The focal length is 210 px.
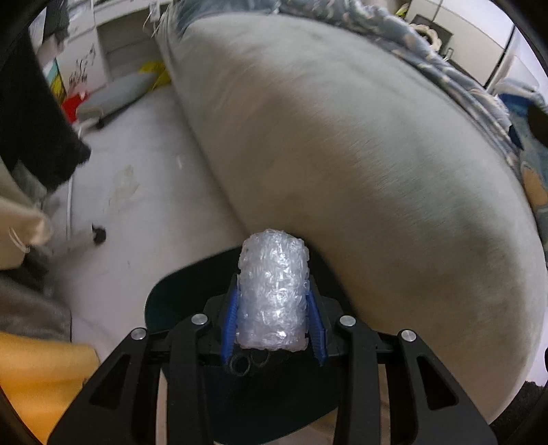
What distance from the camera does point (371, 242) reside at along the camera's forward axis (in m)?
0.157

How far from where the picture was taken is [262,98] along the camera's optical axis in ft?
0.738

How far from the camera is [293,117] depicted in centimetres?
19.5

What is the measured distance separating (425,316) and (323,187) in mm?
143

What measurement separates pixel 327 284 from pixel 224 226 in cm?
37.8

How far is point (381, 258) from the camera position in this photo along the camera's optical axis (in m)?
0.151

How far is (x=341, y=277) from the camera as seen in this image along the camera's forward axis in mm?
203

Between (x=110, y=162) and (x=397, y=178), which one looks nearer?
(x=397, y=178)

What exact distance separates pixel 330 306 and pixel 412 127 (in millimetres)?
172

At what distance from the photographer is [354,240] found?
172 millimetres

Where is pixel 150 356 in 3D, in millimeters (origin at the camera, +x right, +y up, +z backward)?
(-45, -48, -57)

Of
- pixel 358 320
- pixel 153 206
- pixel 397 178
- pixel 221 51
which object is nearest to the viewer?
pixel 358 320

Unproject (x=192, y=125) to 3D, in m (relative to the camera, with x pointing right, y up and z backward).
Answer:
(-0.252, 0.319, -0.574)

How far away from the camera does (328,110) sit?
0.168 m

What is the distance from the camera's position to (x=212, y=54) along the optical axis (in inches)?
12.44

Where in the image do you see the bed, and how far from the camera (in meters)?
(359,171), 0.153 meters

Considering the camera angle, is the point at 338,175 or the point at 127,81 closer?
the point at 338,175

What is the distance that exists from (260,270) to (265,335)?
3.2 cm
